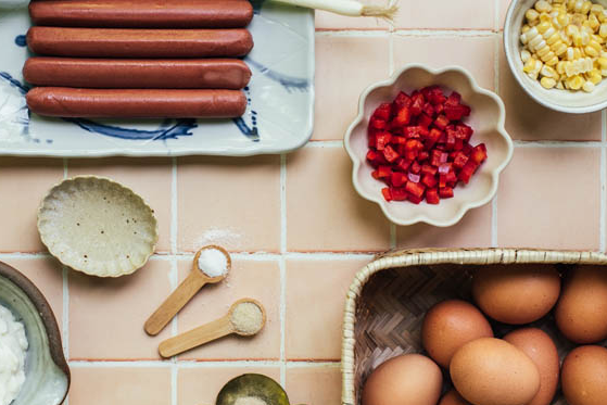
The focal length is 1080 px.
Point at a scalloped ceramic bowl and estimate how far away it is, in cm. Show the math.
Position in the image: (481, 134)
Edge pixels: (353, 168), (503, 123)
Size in pixels = √((503 − 353)² + (168 − 123)²) = 157 px
Physical size ≈ 10.2 cm
Depth = focal length × physical size / size in pixels = 1080 × 10.2 / 157 = 70.2 cm
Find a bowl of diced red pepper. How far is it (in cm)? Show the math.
Position in the image: (429, 144)
Edge pixels: (353, 179), (503, 110)
Size in pixels = √((503 − 353)² + (179 − 110)²) = 165 px
Physical size ≈ 10.7 cm
Depth = focal length × physical size / size in pixels = 1080 × 10.7 / 165 = 70.0 cm
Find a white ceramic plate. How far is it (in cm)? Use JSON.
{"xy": [46, 136], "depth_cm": 71.5}
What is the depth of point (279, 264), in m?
0.728
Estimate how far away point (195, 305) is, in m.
0.728
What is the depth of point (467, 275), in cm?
71.5
